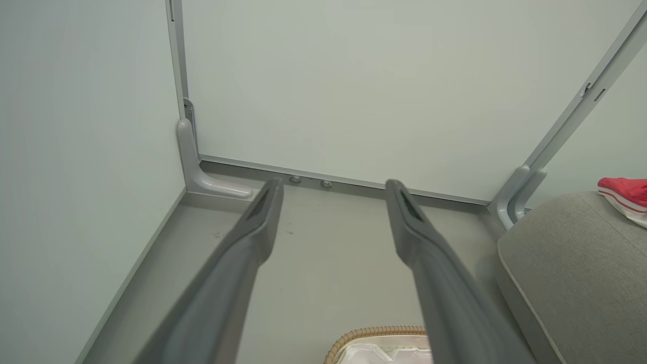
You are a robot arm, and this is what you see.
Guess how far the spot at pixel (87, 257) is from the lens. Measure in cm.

It's about 32.2 centimetres away.

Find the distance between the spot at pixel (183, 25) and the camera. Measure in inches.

Somewhere near 19.9 inches.

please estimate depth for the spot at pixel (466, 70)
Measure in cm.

That's 57.2 centimetres.

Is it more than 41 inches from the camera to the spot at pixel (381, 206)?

no

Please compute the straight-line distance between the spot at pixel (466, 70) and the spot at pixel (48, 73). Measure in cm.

Roughly 70.5 centimetres.

